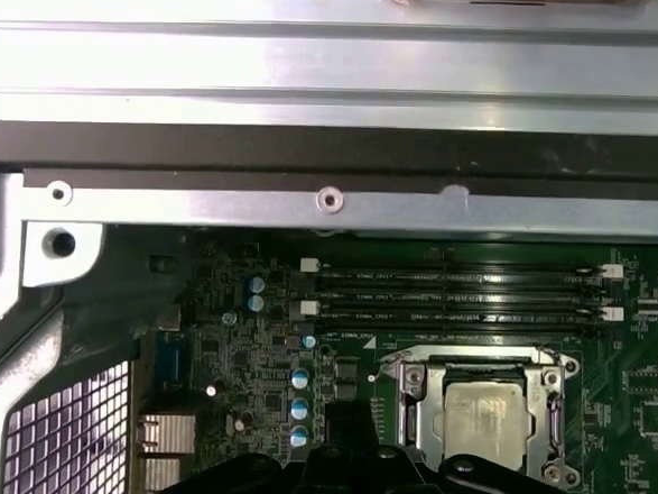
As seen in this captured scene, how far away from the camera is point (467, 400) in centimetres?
21.9

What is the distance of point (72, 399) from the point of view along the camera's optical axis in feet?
0.477

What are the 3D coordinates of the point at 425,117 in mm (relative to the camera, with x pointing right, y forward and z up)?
(55, 256, 75)

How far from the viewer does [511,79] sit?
0.848 feet

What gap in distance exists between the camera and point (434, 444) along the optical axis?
21.8 cm

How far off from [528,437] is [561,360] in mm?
42

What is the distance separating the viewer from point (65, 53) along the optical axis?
9.91 inches

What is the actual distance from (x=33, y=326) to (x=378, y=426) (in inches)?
6.88

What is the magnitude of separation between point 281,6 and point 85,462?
0.807ft

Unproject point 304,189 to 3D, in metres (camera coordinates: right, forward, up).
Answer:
(-0.004, 0.081, 0.010)

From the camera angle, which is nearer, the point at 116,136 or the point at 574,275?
the point at 116,136

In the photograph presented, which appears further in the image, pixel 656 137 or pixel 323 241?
pixel 323 241

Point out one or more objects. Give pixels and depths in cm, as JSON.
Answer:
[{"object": "cpu", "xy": [484, 417], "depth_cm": 21.8}]

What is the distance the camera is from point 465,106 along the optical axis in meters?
0.257

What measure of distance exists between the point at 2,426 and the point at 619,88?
12.58 inches

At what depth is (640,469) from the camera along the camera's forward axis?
0.227 meters

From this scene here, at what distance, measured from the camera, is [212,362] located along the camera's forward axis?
225mm
